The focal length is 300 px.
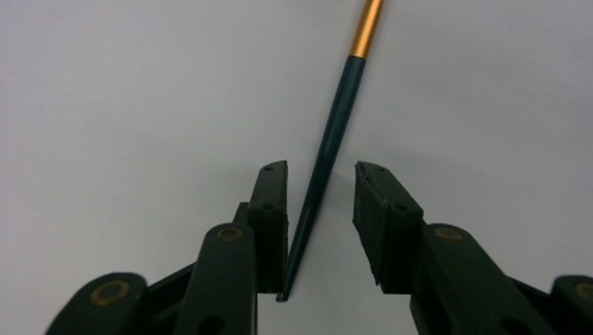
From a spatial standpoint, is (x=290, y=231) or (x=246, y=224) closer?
(x=246, y=224)

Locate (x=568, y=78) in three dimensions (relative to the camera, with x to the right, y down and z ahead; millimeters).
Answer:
(101, -33, 111)

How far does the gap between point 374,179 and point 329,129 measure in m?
0.039

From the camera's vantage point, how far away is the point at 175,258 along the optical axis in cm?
12.8

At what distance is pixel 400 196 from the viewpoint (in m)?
0.078

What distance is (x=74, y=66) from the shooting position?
12.2 centimetres

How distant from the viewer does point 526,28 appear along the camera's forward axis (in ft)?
0.362

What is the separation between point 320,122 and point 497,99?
0.067m

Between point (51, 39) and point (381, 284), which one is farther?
point (51, 39)

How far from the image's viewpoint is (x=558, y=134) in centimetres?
11.3

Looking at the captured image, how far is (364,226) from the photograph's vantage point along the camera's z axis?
88 millimetres

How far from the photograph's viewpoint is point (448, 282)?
0.185ft

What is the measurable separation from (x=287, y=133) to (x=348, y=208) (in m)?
0.038

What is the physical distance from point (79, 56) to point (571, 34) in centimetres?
18.8

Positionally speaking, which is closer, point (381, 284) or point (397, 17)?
point (381, 284)

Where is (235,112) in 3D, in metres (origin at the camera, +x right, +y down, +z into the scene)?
(-0.024, -0.022, 0.120)

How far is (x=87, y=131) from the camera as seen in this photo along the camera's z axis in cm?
12.5
